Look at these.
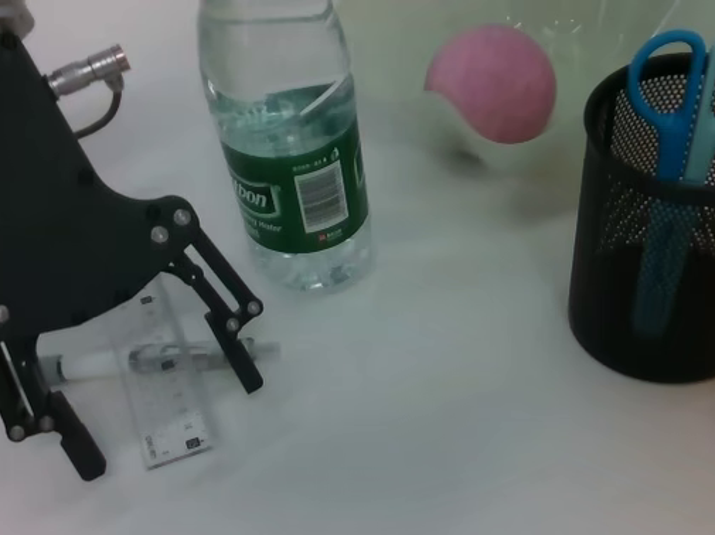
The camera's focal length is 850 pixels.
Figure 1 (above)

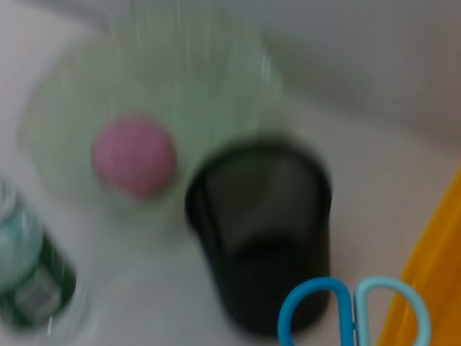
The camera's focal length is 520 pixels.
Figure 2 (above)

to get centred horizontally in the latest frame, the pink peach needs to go right.
